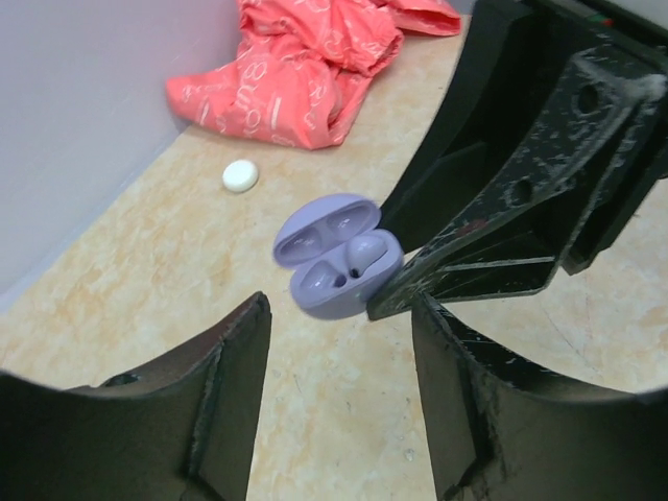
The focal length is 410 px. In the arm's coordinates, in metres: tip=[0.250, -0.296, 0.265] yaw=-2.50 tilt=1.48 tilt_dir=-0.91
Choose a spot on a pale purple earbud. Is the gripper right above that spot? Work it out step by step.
Pale purple earbud: pixel (365, 249)
Spot straight below the gripper: (420, 435)
Gap right in the image ~ 0.010 m (as if seen from straight overhead; perspective puts the point's pixel left of the landing spot)
Gap up in the image ~ 0.023 m
Image right, in the arm's axes = (cos(yaw), sin(yaw)) = (cos(-2.50), sin(-2.50)) = (-0.801, -0.598)
Image up, in the arm's axes = (-sin(yaw), cos(yaw)) = (0.598, -0.801)
Move = gap right * image right + gap up * image up = 0.010 * (-0.801, -0.598) + 0.023 * (0.598, -0.801) = (0.006, -0.024) m
Target = tip + move = (0.250, -0.296) + (0.006, -0.024) = (0.256, -0.320) m
Distance to move = sqrt(0.006**2 + (-0.024)**2) = 0.025 m
Lined up (within 0.02 m)? 0.025 >= 0.02, so no
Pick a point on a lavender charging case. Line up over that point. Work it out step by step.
Lavender charging case: pixel (309, 245)
Spot straight below the gripper: (420, 435)
Gap right in the image ~ -0.012 m
Gap up in the image ~ 0.027 m
Image right, in the arm's axes = (cos(yaw), sin(yaw)) = (cos(-2.50), sin(-2.50)) = (-0.801, -0.598)
Image up, in the arm's axes = (-sin(yaw), cos(yaw)) = (0.598, -0.801)
Move = gap right * image right + gap up * image up = -0.012 * (-0.801, -0.598) + 0.027 * (0.598, -0.801) = (0.026, -0.014) m
Target = tip + move = (0.250, -0.296) + (0.026, -0.014) = (0.276, -0.310) m
Distance to move = sqrt(0.026**2 + (-0.014)**2) = 0.030 m
Lined up to begin with (within 0.02 m)? 0.030 >= 0.02, so no
